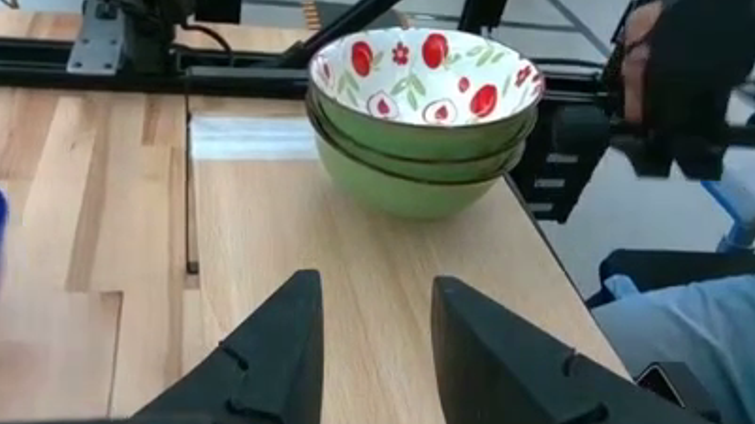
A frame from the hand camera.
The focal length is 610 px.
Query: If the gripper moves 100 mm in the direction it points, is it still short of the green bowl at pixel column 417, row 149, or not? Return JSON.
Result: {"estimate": true}
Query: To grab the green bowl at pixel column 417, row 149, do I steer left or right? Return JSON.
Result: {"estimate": "right"}
